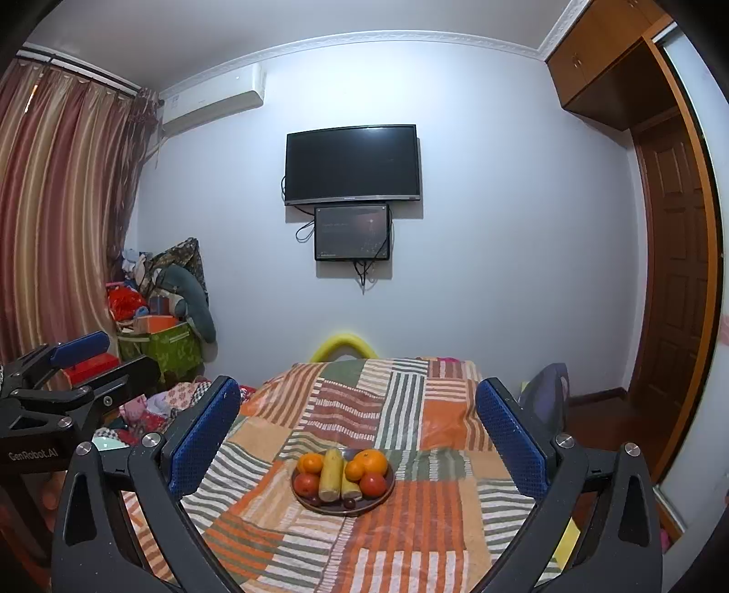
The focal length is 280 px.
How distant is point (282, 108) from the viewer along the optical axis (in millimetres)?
1417

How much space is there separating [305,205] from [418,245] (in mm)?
661

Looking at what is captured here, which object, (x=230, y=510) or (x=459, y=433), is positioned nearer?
(x=230, y=510)

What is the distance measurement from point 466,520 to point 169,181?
2.339m

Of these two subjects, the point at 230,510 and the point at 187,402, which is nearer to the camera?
the point at 230,510

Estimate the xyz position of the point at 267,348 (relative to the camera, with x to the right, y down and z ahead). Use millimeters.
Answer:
(-543, 282, 1653)

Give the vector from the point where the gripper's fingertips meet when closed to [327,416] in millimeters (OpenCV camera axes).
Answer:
(-72, 245, 530)

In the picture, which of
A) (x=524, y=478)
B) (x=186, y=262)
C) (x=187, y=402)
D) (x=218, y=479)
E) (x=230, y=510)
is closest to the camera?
(x=524, y=478)

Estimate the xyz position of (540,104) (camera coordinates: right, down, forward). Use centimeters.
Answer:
(119.3, -128.3, 118.4)

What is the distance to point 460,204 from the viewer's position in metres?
1.384

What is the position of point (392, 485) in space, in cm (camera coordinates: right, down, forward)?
(6.5, 32.3, 42.1)

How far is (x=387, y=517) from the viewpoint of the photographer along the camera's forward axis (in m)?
0.353

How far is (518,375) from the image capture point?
147.0 cm

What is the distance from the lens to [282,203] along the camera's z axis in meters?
1.510

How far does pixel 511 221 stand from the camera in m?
1.354

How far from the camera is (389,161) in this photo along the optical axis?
52.31 inches

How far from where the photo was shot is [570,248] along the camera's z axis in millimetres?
1317

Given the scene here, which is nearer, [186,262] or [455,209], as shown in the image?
[455,209]

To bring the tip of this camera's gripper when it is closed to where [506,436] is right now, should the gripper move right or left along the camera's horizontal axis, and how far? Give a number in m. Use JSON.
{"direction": "right", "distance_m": 0.057}

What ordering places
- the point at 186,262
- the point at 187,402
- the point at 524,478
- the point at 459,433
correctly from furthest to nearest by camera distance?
the point at 186,262 → the point at 187,402 → the point at 459,433 → the point at 524,478

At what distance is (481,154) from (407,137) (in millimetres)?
437

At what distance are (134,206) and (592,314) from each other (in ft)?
11.136

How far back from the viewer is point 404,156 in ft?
4.310

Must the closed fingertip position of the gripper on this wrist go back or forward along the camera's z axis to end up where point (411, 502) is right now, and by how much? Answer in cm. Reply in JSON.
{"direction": "forward", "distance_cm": 25.1}

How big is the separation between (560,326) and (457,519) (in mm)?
1537

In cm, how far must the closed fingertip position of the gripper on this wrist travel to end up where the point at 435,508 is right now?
39.9

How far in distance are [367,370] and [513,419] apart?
0.758 meters
